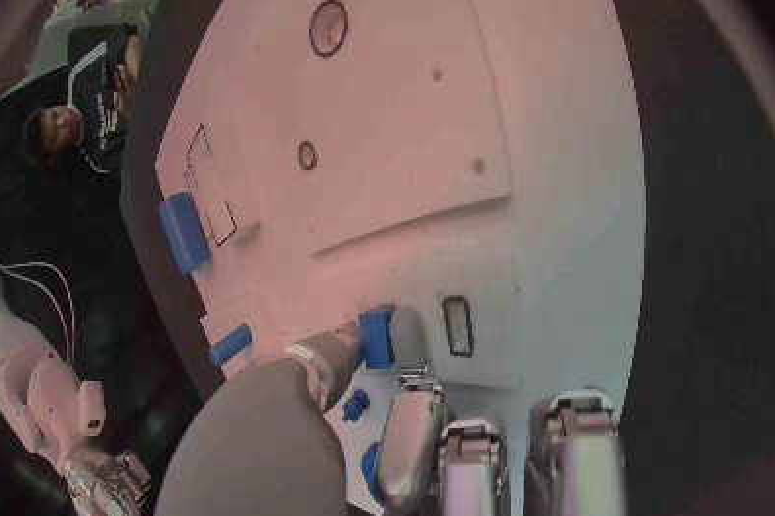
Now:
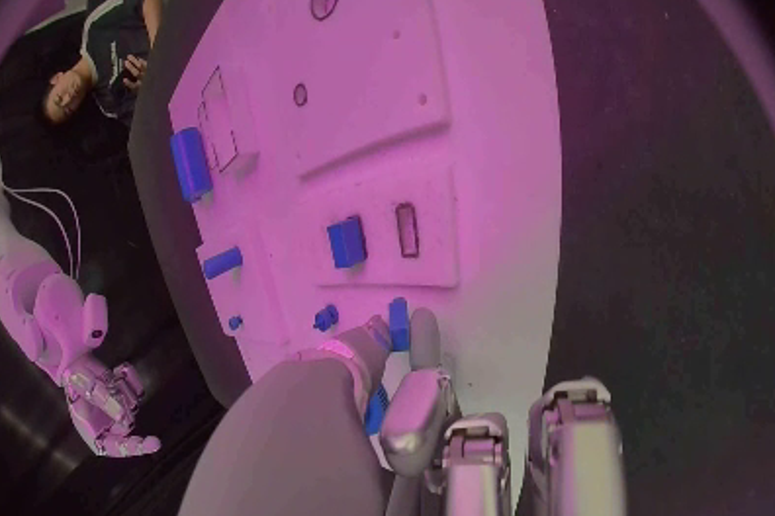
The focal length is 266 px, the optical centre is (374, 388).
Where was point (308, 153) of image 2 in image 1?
[324, 228]
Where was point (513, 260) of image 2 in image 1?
[581, 358]
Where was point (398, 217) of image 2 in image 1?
[446, 311]
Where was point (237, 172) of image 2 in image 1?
[238, 243]
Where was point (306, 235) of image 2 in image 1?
[327, 321]
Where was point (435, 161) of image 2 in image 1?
[492, 243]
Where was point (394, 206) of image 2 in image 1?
[441, 298]
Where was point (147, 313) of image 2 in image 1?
[155, 368]
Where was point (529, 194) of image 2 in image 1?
[604, 286]
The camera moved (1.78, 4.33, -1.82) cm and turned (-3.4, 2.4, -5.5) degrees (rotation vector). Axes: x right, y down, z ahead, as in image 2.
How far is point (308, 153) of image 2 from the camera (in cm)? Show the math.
Match in image 1: (324, 228)
Lens distortion: too large to triangulate
Depth by eye ≈ 14.2 cm
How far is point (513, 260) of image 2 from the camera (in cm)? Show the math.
Match in image 1: (581, 358)
Lens distortion: too large to triangulate
Depth by eye ≈ 11.6 cm
